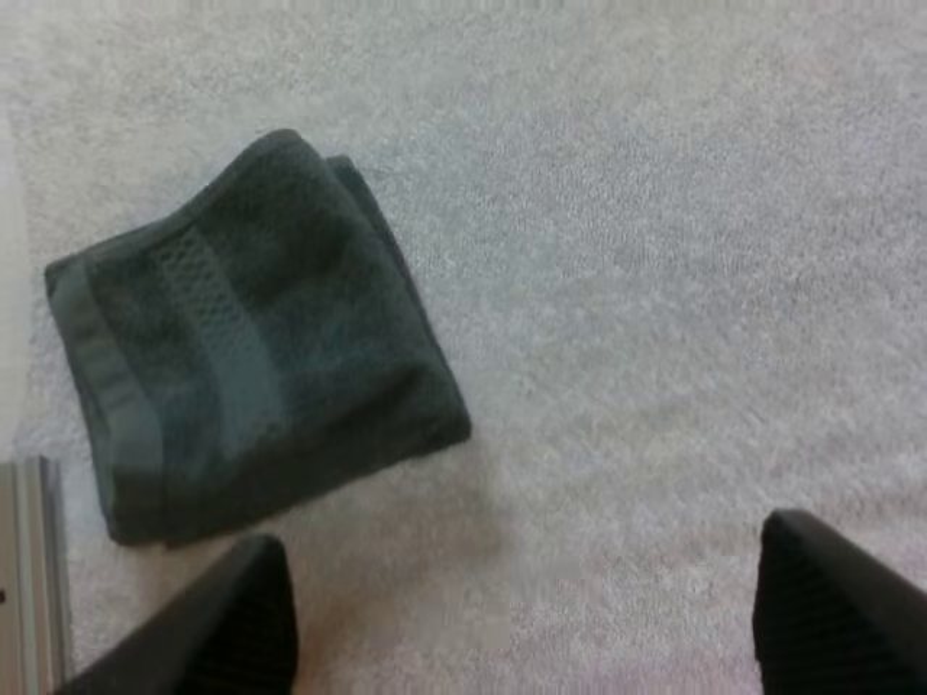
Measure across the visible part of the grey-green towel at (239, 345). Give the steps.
Real span ~ 13.7 cm
Endpoints: (185, 205), (299, 500)
Span in pixels = sqrt((299 - 185)**2 + (500 - 205)**2) = 316 px
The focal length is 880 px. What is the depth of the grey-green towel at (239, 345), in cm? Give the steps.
Depth = focal length * real span / span in pixels = 880 * 13.7 / 316 = 38.2 cm
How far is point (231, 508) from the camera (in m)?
0.358
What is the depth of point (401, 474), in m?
0.382
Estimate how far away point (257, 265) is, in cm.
38.1
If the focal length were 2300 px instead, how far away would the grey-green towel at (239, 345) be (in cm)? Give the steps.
Depth = focal length * real span / span in pixels = 2300 * 13.7 / 316 = 99.7 cm
